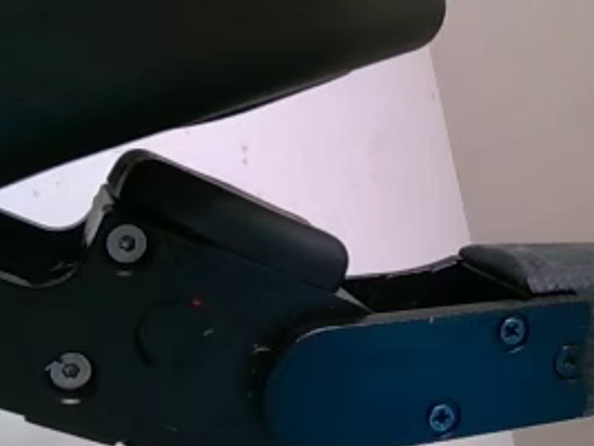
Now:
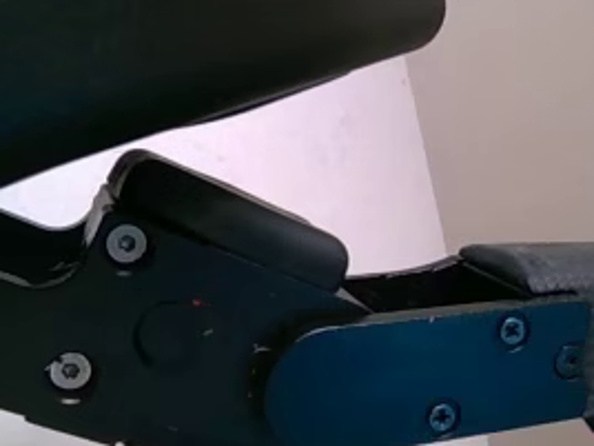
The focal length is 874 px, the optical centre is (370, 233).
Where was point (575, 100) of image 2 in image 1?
out of view
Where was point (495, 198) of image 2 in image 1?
[522, 204]
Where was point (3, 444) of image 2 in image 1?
out of view
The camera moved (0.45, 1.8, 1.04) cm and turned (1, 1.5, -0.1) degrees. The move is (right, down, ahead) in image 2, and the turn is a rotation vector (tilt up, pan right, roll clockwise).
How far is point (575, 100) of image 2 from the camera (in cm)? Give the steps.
Same point in image 1: out of view, so can't triangulate
Depth by eye ~ 66.5 cm
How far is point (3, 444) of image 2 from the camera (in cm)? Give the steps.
Same point in image 1: out of view, so can't triangulate
Depth by eye ~ 20.0 cm
